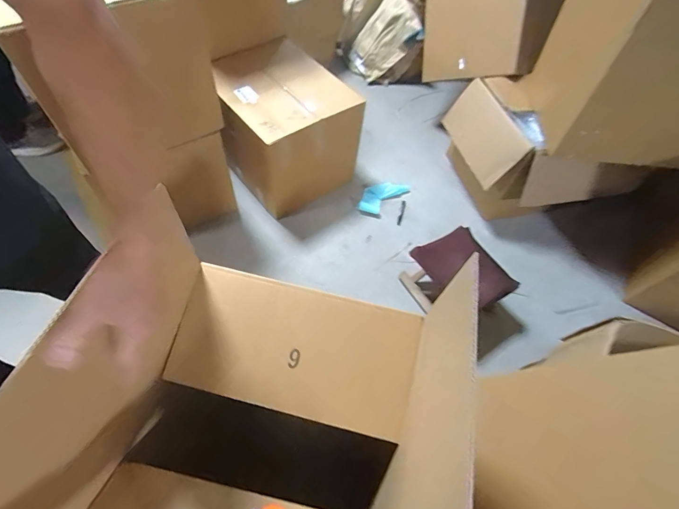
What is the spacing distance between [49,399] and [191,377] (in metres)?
0.196

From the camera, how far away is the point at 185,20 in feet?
3.385

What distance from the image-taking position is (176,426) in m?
0.575

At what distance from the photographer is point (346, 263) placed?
1.380 meters

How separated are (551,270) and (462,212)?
42.9 cm

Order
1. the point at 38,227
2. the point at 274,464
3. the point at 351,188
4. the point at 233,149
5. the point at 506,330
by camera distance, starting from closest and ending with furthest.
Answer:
1. the point at 38,227
2. the point at 274,464
3. the point at 506,330
4. the point at 233,149
5. the point at 351,188

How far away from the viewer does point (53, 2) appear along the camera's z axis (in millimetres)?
306

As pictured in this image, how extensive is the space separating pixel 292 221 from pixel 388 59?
1.477 metres

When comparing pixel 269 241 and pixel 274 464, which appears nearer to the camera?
pixel 274 464

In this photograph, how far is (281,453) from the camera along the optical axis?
577mm

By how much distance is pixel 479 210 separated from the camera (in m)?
1.789

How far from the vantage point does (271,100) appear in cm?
132.4

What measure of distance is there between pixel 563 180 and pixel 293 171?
967mm

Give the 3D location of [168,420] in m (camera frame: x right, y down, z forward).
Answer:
(-0.283, 0.274, 0.576)

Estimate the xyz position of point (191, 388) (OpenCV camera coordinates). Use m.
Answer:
(-0.256, 0.232, 0.602)

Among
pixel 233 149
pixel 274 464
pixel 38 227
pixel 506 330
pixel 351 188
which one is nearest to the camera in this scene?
pixel 38 227

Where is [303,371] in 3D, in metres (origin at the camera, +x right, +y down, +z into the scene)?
(-0.062, 0.200, 0.607)

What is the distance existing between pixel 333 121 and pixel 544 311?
42.77 inches

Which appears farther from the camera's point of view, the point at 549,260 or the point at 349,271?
the point at 549,260

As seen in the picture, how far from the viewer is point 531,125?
1374 mm

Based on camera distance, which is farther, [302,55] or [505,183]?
[302,55]

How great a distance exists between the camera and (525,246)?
1.541 meters

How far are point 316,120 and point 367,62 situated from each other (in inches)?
48.68
